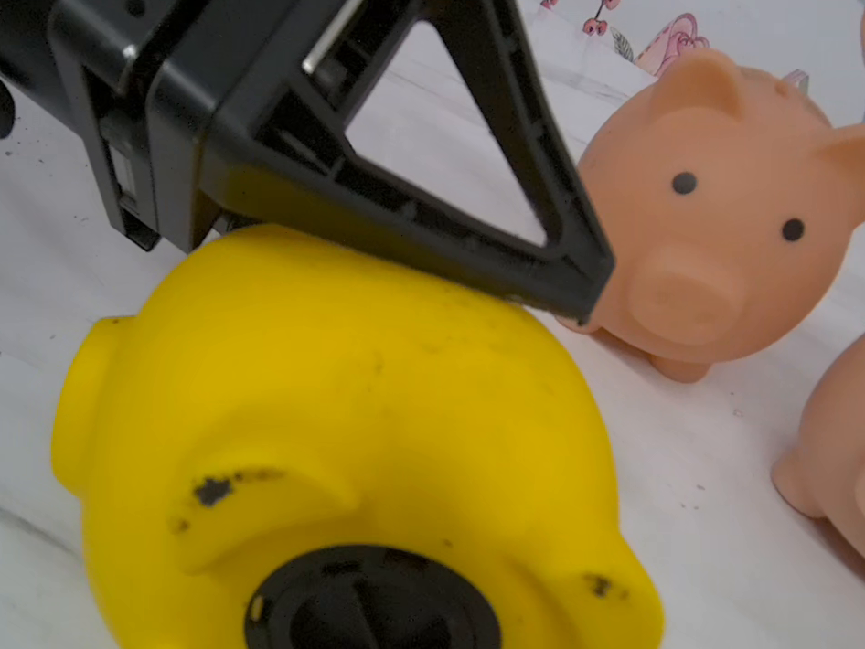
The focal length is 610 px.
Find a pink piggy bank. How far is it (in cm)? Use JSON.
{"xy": [735, 191], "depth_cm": 20.2}
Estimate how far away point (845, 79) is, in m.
0.448
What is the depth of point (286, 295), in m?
0.101
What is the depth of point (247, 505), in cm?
9.0
